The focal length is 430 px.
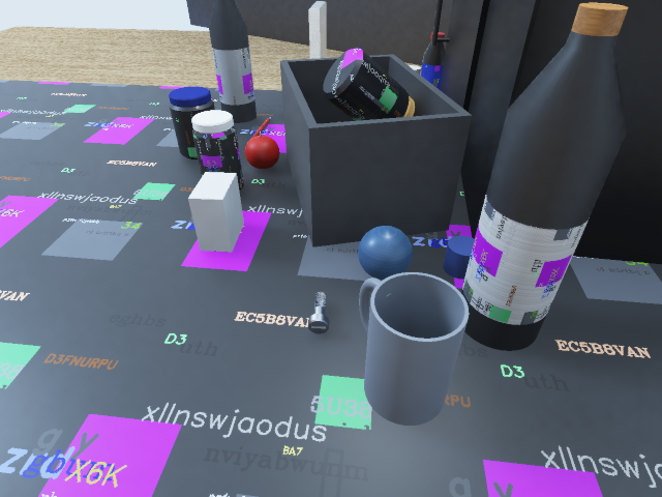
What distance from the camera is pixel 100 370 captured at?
430 millimetres

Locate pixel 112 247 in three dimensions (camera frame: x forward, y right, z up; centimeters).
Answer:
(58.9, -30.1, 0.1)

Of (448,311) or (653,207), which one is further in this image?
(653,207)

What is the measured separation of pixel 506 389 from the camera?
1.350 feet

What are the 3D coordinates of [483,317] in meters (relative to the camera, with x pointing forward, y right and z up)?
(0.437, 0.156, -0.070)

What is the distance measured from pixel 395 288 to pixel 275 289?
0.629 ft

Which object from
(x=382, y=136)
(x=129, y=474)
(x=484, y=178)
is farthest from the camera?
(x=484, y=178)

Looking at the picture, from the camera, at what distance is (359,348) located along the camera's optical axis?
451mm

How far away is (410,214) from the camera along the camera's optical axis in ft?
1.94

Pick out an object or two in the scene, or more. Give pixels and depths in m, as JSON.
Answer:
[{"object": "jar", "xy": [365, 89], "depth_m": 0.585}, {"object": "box", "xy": [216, 211], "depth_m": 0.542}, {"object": "mug", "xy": [407, 361], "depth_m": 0.330}, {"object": "cylinder", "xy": [458, 256], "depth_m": 0.519}]

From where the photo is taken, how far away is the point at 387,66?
2.463ft

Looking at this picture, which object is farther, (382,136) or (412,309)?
(382,136)

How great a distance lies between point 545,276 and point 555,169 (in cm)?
10.8

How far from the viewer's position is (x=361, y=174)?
0.54m

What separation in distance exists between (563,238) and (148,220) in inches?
21.65

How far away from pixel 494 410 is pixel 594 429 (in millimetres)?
85

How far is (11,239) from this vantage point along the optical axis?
0.60 m

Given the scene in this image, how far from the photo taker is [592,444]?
1.209 ft
